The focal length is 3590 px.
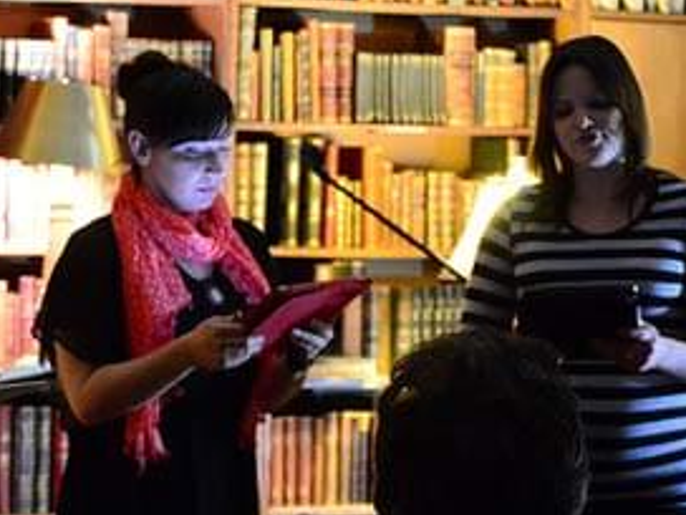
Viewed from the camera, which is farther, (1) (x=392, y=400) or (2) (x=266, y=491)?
(2) (x=266, y=491)

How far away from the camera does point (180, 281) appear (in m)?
5.02

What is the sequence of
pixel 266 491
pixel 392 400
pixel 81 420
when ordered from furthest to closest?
pixel 266 491
pixel 81 420
pixel 392 400

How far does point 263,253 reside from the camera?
205 inches

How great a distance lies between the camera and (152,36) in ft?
29.6

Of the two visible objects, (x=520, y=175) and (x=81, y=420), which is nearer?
(x=81, y=420)

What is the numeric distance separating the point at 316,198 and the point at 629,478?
13.0 ft

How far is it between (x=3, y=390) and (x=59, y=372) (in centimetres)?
29

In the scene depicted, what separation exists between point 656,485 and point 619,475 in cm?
6

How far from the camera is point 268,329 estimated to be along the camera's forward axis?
4754mm

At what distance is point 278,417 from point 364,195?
60 centimetres

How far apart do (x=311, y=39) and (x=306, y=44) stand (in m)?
0.02

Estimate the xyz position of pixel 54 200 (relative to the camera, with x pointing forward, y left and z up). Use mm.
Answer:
(8559, 690, 136)

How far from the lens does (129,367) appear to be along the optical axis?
4796mm

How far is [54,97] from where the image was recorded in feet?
26.6

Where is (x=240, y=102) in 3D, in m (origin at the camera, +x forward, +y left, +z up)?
(8.73, 0.25, 0.38)

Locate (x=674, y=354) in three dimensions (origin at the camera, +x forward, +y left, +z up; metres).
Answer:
(4.96, -0.46, -0.13)

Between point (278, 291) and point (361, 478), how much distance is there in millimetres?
4155

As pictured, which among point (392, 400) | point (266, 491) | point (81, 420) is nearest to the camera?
point (392, 400)

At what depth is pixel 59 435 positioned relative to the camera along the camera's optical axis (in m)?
8.55

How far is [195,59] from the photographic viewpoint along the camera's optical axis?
868cm

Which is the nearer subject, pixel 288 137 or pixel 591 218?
pixel 591 218

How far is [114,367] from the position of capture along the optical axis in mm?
4839
